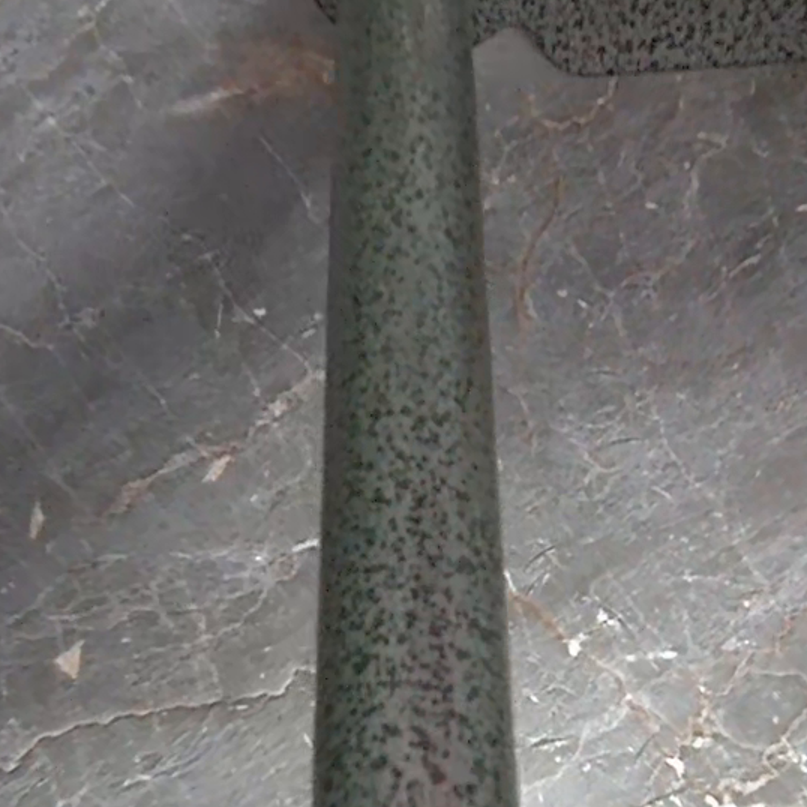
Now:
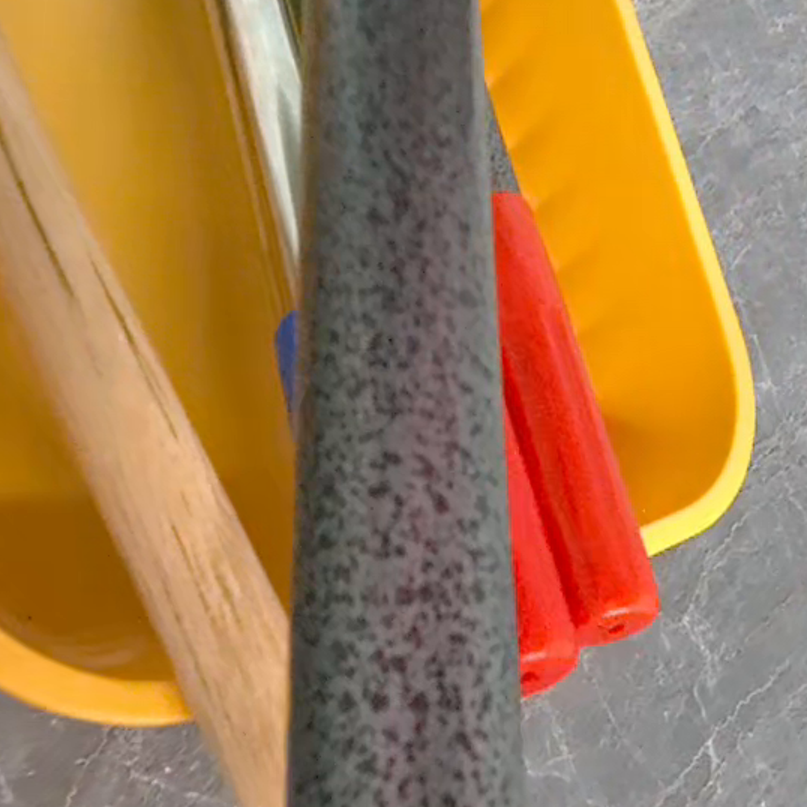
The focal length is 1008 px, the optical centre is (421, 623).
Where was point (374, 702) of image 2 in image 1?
moved
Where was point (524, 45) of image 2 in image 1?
out of view
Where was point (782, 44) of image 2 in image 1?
out of view
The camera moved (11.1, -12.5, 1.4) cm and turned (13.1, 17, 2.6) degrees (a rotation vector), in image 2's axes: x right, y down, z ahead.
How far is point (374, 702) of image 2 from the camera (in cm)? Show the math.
Match in image 1: it moved, so can't triangulate
Estimated depth ≈ 8.8 cm
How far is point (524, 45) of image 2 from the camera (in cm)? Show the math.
Match in image 1: out of view, so can't triangulate
Estimated depth ≈ 34.1 cm
